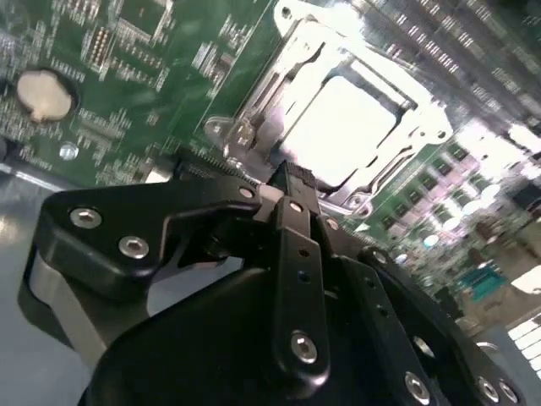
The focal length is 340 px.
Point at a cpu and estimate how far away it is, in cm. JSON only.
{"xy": [342, 127], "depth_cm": 15.1}
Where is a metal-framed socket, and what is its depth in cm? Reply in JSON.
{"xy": [254, 94], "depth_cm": 14.4}
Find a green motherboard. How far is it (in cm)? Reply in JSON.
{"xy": [161, 68], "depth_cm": 13.9}
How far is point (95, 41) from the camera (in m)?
0.131
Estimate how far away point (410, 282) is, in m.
0.113
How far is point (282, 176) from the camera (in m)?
0.148
